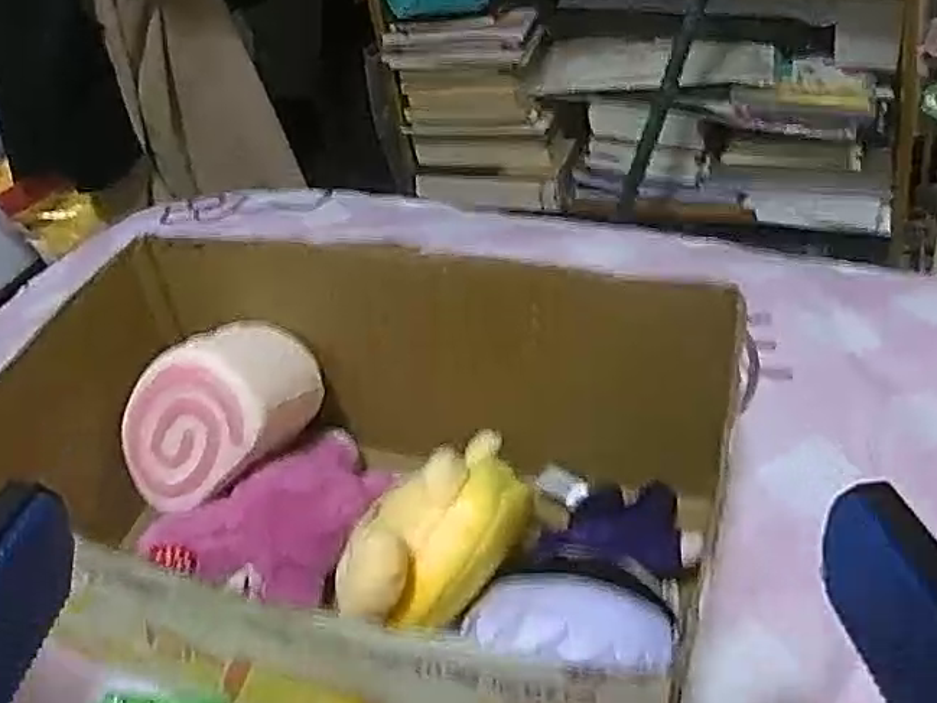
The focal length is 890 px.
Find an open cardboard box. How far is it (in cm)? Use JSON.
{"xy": [455, 682], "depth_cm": 19.5}
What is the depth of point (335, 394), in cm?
36.6
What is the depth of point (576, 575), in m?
0.26
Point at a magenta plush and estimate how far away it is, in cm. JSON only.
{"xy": [263, 521], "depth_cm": 30.6}
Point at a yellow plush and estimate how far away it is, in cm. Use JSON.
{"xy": [439, 543], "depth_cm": 24.9}
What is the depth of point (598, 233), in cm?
52.9
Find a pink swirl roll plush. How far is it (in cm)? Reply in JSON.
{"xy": [223, 407], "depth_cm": 31.5}
